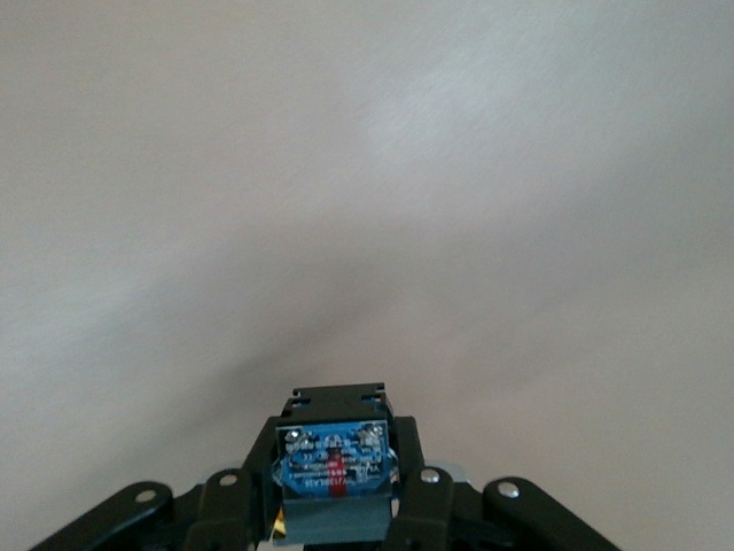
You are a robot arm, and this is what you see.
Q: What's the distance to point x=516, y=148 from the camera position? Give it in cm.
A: 23.8
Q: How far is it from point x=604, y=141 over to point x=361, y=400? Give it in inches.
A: 7.7
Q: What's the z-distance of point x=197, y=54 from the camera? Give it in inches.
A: 9.0
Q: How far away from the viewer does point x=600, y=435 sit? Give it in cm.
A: 27.0
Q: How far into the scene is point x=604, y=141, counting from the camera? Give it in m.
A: 0.238
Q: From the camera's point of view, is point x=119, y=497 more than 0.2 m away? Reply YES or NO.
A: NO.
